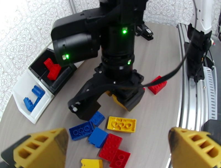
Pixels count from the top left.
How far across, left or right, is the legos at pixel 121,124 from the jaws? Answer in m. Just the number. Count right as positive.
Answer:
0.012
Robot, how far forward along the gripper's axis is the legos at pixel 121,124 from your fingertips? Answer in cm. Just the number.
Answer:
12.2
